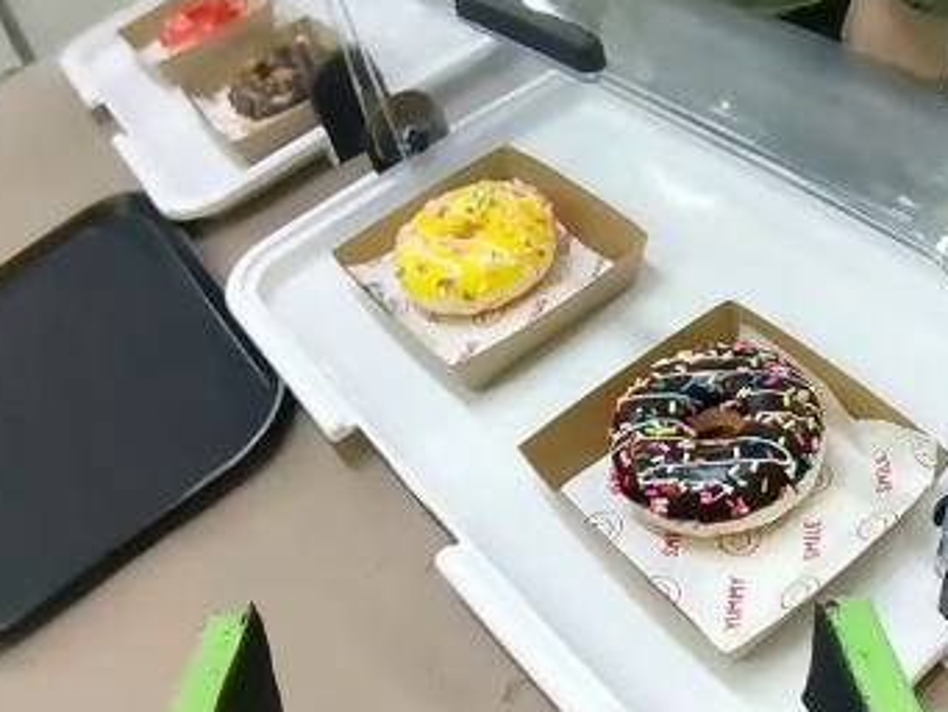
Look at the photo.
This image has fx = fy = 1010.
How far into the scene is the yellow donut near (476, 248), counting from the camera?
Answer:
51.5 cm
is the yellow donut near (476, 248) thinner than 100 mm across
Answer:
yes
